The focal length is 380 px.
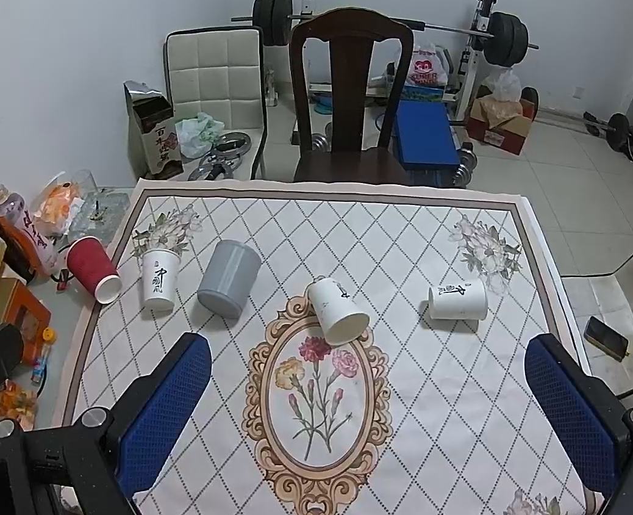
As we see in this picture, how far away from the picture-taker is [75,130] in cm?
83.6

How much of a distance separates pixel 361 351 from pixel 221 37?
123.8 cm

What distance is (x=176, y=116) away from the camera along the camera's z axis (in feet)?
4.65

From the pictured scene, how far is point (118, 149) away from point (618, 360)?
168.5 cm

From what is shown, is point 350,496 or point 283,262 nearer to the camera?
point 350,496

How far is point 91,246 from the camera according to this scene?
613 millimetres

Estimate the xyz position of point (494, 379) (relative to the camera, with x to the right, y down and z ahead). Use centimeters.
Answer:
(27.6, 20.0, 52.9)

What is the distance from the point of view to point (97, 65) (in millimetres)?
856

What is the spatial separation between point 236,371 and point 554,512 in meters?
0.54

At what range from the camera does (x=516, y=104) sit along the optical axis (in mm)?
1874

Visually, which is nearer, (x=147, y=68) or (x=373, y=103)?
(x=147, y=68)

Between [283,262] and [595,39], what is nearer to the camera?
[283,262]

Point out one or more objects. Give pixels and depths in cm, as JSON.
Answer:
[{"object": "grey mug", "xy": [228, 277], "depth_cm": 57.1}, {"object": "red paper cup", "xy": [92, 270], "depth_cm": 58.8}, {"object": "white paper cup", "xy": [158, 280], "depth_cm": 58.9}]

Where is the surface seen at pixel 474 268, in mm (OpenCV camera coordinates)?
(294, 23, 662)

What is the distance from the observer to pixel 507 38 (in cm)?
155.8

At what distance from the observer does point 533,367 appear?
10.1cm

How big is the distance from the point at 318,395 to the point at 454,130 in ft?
6.82

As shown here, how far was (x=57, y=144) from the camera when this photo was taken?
2.525ft
